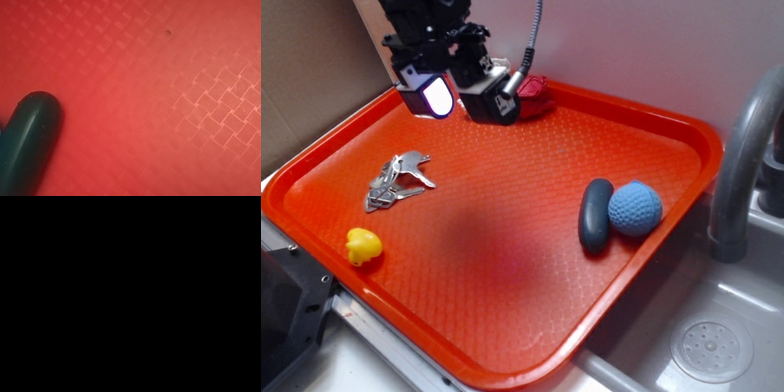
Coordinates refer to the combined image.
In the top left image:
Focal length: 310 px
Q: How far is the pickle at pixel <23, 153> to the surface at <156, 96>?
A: approximately 7.7 centimeters
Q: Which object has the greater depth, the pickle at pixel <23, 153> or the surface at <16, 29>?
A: the surface at <16, 29>
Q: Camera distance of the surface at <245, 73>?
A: approximately 16.2 centimeters
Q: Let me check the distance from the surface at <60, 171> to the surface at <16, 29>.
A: approximately 9.1 centimeters
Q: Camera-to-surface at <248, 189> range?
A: approximately 15.3 centimeters
